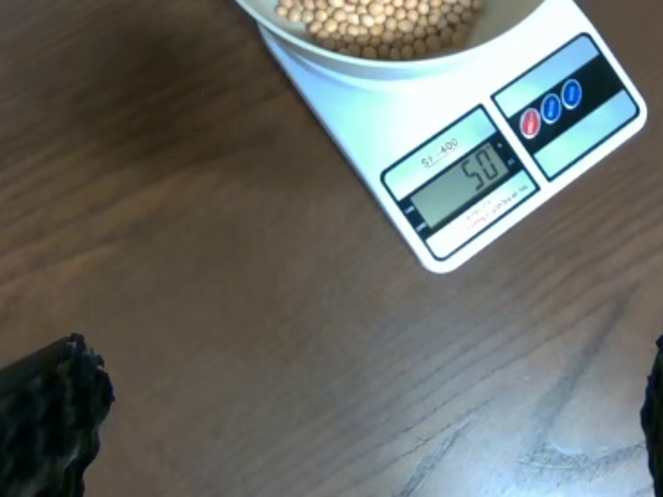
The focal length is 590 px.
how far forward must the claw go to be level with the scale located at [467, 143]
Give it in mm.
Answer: 211 mm
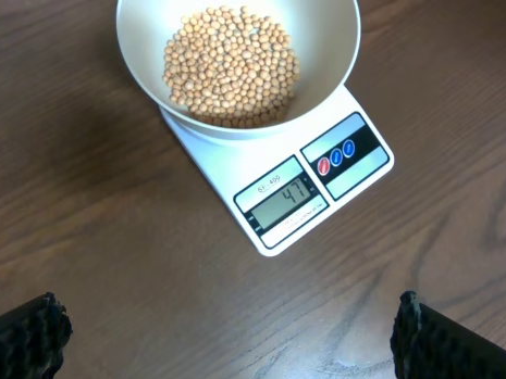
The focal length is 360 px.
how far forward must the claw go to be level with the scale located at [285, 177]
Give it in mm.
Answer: 211 mm
